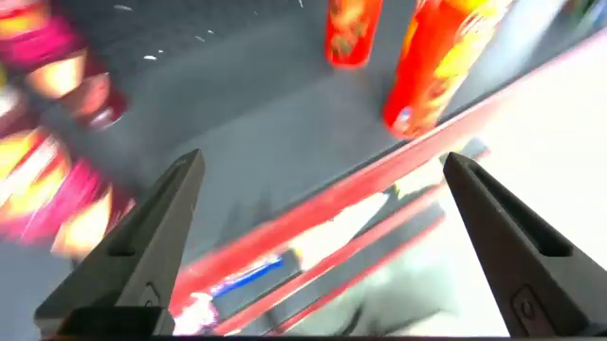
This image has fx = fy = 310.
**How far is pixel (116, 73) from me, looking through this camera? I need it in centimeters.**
41.8 centimeters

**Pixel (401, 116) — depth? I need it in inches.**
14.0 inches

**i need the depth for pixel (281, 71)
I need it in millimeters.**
432 millimeters

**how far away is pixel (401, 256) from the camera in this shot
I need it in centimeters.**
126.3 centimeters

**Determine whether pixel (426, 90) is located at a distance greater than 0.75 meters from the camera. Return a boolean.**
false

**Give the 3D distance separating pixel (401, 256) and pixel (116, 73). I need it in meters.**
1.166 meters

